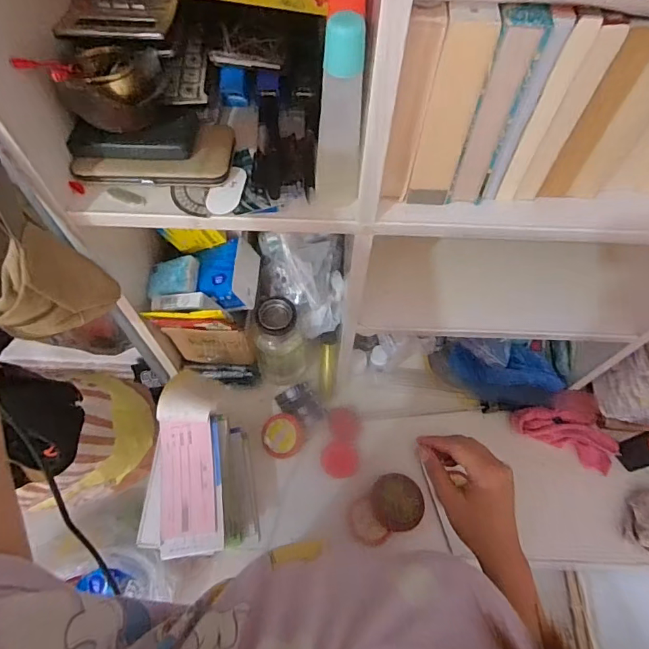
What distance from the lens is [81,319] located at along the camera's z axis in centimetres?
52.5

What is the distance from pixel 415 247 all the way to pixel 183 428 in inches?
16.71

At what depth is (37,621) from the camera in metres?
0.159

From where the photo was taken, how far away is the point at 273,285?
0.737m

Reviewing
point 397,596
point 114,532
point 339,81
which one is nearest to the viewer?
point 397,596

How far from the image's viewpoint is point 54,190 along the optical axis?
44.3 cm

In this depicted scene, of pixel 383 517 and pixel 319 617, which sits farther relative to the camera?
pixel 383 517

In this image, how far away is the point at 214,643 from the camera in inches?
8.85

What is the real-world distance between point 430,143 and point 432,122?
20 millimetres

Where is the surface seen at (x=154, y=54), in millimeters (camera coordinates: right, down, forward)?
(-162, -256, 443)

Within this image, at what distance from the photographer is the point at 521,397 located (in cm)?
79.2

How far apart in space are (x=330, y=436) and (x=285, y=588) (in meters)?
0.525

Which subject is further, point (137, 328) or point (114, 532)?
point (114, 532)

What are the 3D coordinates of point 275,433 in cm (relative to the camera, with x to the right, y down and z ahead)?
(-8.4, 18.5, 79.3)

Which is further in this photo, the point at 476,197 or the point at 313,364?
the point at 313,364

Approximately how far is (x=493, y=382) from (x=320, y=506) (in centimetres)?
36.4

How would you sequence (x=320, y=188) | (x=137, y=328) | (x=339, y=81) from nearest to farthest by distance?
(x=339, y=81) → (x=320, y=188) → (x=137, y=328)

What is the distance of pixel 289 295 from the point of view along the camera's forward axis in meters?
0.714

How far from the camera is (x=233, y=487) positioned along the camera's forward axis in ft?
2.466

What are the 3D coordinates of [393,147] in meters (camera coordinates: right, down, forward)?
(0.063, -0.161, 0.423)

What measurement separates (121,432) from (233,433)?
0.187 meters

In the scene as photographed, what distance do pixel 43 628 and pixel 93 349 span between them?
81.2cm

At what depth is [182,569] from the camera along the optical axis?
1.200 m
